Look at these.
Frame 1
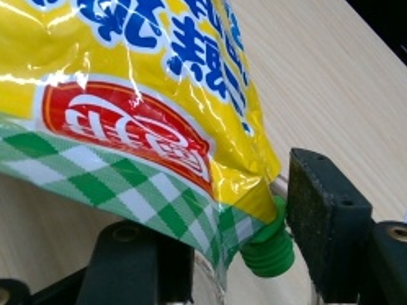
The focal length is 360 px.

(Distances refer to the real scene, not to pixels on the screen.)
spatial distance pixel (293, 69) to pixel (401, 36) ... 1505 millimetres
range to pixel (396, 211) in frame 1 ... 302 millimetres
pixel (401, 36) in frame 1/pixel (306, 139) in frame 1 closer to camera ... Pixel (306, 139) in frame 1
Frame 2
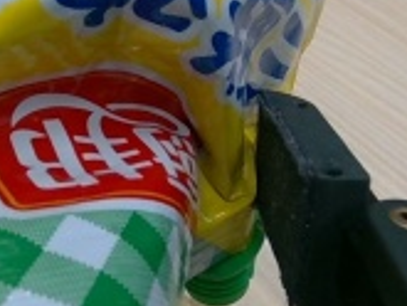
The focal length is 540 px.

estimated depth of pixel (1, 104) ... 72 millimetres
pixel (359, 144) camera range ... 304 millimetres
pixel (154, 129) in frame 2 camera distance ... 83 millimetres
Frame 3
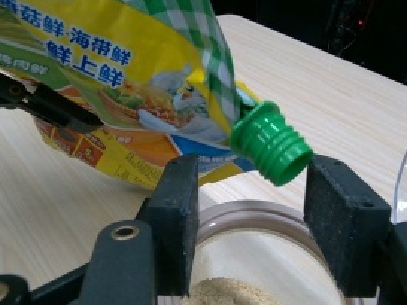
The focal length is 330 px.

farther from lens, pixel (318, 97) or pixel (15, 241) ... Pixel (318, 97)
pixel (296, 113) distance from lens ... 382 millimetres
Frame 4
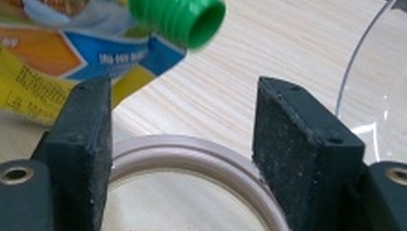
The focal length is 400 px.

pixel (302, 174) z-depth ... 80 millimetres
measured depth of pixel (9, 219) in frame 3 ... 237 millimetres
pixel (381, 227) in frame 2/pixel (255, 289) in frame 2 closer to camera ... Pixel (381, 227) in frame 2
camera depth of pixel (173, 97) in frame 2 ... 87 millimetres
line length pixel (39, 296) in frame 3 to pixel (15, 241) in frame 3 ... 191 millimetres
